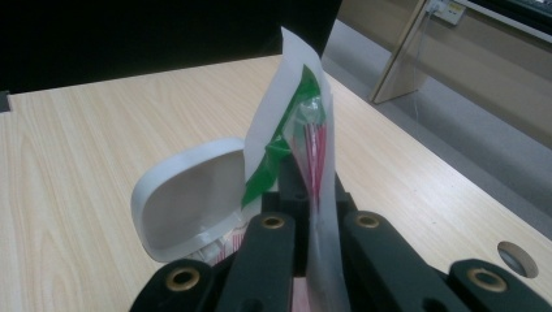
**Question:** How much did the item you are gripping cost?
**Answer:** I can't tell its price from the photo.

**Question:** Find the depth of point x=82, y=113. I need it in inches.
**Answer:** 15.1 inches.

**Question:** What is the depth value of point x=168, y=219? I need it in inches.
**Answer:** 5.8 inches.

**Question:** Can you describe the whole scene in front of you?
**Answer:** My dark gripper is holding a white packet with green and pink-red markings above a light wood-grain desk. Behind it on the desk is a white plastic item that looks like an open lid. A grey floor and part of another piece of furniture are visible in the background.

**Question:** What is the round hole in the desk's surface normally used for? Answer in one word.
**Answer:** Cables

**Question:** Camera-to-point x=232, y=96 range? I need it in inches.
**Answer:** 18.8 inches.

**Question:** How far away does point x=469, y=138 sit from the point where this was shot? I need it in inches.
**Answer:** 69.1 inches.

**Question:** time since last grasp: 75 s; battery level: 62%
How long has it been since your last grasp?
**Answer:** It has been 75 seconds since my last grasp.

